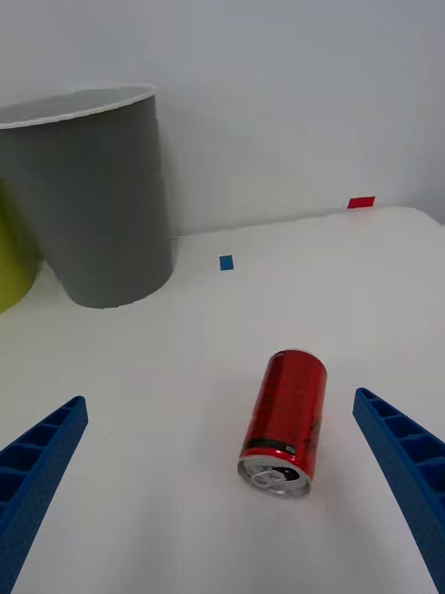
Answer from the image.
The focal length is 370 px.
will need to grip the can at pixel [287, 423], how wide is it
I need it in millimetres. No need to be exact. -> 50 mm
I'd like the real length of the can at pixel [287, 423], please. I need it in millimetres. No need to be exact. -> 111 mm
